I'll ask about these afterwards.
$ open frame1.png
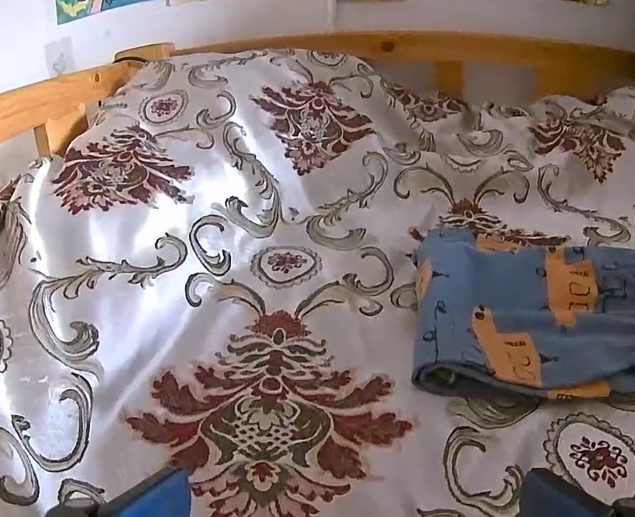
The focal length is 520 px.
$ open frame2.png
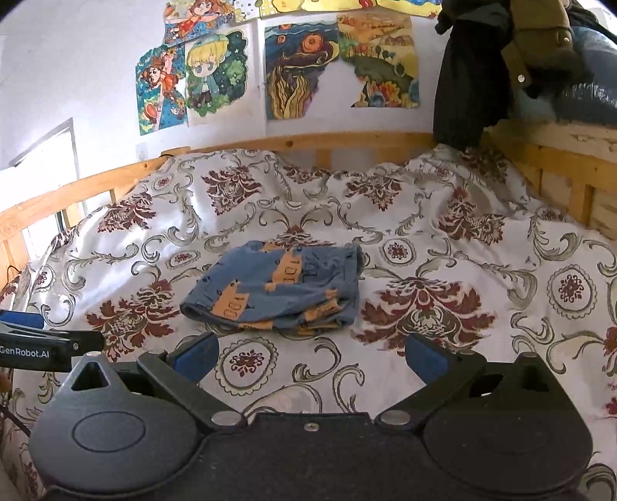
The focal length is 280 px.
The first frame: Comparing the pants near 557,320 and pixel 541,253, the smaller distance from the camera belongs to the pants near 557,320.
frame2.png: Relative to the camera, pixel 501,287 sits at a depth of 12.6 inches.
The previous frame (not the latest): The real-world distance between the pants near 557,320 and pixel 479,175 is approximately 11.6 inches.
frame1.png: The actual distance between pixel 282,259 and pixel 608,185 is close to 17.1 inches.
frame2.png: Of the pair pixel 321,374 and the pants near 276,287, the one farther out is the pants near 276,287.
